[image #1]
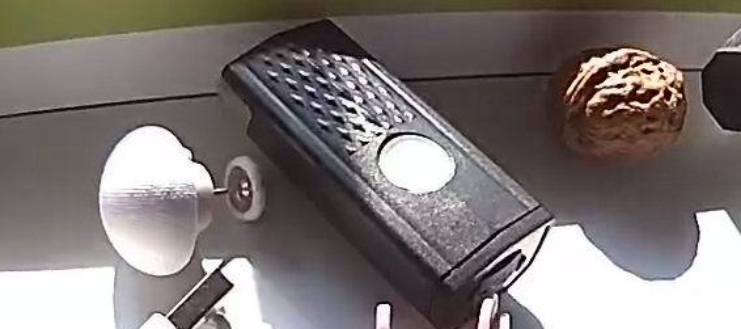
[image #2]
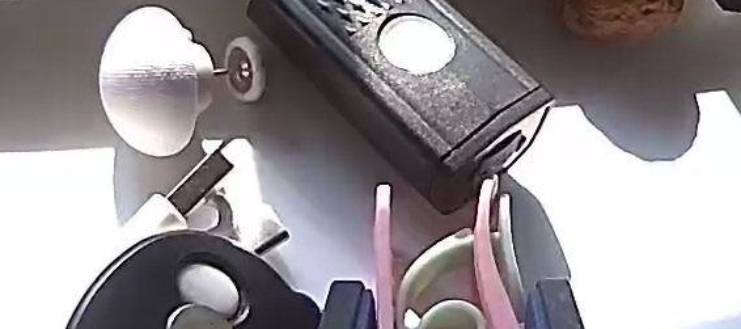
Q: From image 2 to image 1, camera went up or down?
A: Up.
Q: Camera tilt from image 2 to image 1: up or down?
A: Up.
